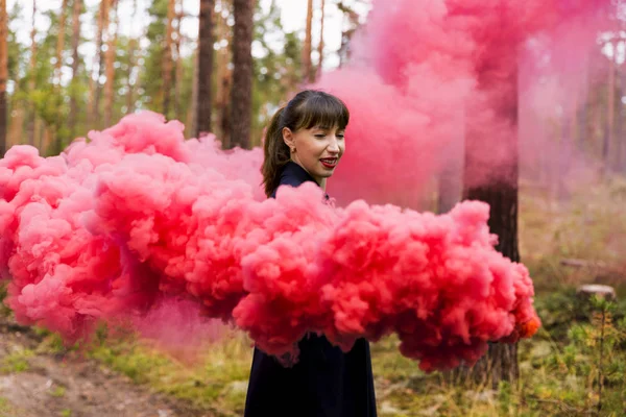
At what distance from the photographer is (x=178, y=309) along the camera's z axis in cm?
206

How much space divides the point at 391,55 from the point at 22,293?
2309mm

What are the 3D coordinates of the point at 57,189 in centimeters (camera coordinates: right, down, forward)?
(-100, -8, 223)

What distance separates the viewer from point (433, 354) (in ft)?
5.07

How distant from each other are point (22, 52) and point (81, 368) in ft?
83.5

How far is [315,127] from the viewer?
2.02 m

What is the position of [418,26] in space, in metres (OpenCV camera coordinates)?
(0.60, -1.03, 3.21)

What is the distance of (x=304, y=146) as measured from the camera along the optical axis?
2031mm

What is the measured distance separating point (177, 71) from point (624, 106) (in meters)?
19.5

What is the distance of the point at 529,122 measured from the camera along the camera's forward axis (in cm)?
576

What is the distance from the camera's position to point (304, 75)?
15.5 metres

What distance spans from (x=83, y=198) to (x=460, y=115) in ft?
8.28

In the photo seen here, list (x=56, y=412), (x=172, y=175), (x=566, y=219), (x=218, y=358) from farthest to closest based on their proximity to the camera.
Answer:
(x=566, y=219) > (x=218, y=358) > (x=56, y=412) > (x=172, y=175)

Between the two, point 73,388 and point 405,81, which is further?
point 73,388

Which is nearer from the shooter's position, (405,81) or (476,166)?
(405,81)

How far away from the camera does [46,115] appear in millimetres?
12414

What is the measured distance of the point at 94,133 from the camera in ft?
8.67

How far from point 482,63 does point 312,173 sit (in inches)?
82.2

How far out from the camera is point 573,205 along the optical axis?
18.2 metres

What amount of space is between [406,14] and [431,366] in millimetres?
2257

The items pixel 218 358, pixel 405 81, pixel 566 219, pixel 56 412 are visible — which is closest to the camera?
pixel 405 81

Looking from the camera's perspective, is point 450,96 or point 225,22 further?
point 225,22

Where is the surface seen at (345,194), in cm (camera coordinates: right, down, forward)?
(20, -8, 339)
